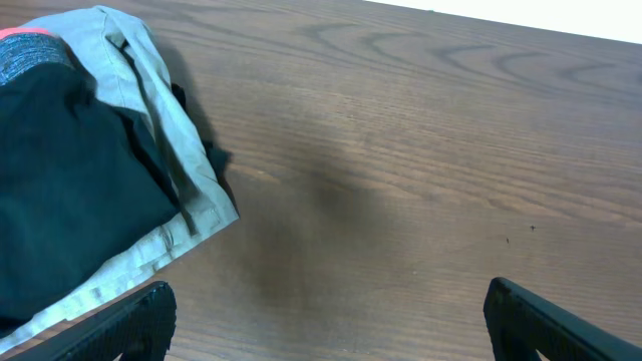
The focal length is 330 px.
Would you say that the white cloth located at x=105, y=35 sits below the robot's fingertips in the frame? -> No
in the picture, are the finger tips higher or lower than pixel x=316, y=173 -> Lower
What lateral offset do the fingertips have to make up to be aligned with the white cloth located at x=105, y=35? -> Left: 7.8 inches
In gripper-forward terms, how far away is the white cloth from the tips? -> 9.8 inches
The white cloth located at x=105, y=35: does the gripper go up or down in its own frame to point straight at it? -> Up
